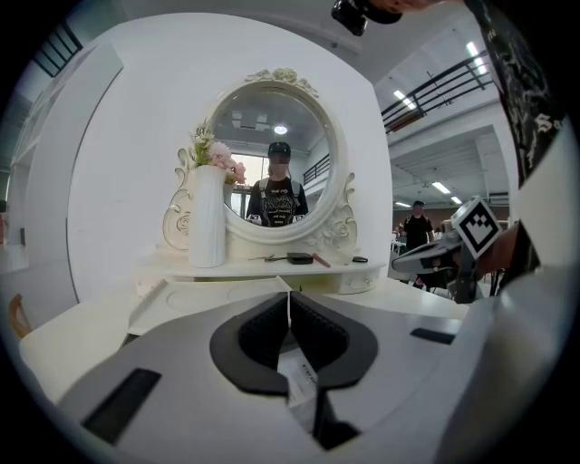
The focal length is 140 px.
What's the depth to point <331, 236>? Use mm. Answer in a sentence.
The camera is separated from point <331, 236> by 468 mm.
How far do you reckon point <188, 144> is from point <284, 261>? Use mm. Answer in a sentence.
The straight-line distance between point <188, 144> and point <284, 261> is 464 mm.
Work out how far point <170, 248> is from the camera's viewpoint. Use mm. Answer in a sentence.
The depth of point <170, 248> is 324 mm.
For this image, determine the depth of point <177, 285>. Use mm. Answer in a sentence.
Point <177, 285> has a depth from the camera of 201 mm.
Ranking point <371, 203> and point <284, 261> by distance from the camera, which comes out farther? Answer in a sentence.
Depth comparison of point <371, 203> and point <284, 261>: the farther is point <371, 203>.
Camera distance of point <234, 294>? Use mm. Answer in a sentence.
Point <234, 294> sits 211 mm from the camera.
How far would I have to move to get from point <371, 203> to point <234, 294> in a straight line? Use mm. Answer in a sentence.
The distance of point <371, 203> from point <234, 294> is about 621 mm.
